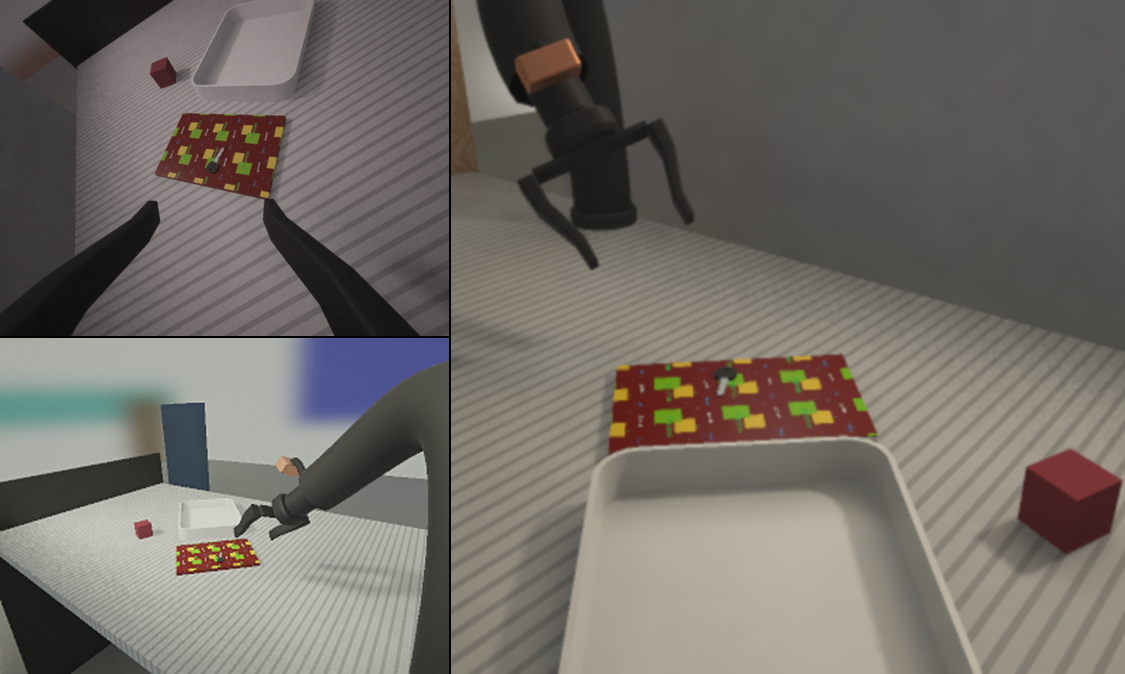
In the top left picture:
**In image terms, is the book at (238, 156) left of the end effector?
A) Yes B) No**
B)

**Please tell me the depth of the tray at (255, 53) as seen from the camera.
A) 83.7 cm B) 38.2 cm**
B)

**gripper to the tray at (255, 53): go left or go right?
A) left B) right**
B)

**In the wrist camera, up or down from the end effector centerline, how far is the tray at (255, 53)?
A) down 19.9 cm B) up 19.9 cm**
B)

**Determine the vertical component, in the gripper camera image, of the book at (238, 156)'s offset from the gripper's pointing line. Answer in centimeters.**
Up 1.0 cm

